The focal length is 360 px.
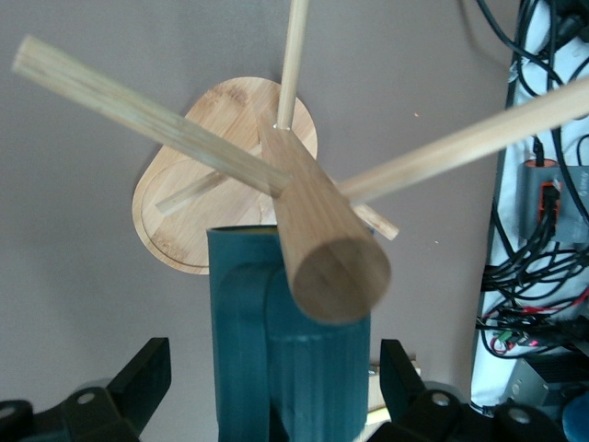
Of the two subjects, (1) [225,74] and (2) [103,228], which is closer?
(1) [225,74]

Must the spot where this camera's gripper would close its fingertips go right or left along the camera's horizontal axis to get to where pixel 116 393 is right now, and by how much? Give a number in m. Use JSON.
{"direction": "left", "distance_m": 0.048}

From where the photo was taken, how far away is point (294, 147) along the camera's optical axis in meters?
0.168

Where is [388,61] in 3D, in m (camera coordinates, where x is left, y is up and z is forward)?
(-0.088, 0.157, 0.340)

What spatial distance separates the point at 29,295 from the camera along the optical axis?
0.383 m

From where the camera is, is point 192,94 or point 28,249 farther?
point 28,249

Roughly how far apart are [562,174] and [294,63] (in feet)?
1.125

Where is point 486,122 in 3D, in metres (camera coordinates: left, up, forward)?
(-0.055, 0.030, 0.102)

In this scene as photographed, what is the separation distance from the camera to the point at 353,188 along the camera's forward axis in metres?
0.118

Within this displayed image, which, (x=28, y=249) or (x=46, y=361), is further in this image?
(x=46, y=361)

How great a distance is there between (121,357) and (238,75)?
14.03 inches

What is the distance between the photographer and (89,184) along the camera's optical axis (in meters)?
0.347

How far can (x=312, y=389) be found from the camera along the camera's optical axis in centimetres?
11.3

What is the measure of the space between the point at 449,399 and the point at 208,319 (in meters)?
0.365

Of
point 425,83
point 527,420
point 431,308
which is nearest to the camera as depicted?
point 527,420

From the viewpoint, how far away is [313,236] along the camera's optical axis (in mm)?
84

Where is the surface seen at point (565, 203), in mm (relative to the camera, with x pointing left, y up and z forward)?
(-299, 24, 394)

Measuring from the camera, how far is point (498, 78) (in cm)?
36.2

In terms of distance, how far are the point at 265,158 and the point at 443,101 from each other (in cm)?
26.3

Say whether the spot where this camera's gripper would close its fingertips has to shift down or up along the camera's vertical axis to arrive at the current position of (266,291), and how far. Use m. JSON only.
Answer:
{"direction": "up", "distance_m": 0.041}

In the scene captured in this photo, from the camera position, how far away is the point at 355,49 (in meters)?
0.332

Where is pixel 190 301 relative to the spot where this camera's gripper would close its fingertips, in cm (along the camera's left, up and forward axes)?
(11.4, -2.7, 25.1)

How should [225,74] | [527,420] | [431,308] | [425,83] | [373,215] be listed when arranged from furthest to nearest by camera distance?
1. [431,308]
2. [425,83]
3. [225,74]
4. [373,215]
5. [527,420]

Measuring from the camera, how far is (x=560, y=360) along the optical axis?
21.00 inches

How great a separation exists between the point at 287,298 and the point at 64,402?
0.072 m

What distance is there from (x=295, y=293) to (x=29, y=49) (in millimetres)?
81

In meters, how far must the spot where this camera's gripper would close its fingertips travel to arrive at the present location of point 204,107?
0.245
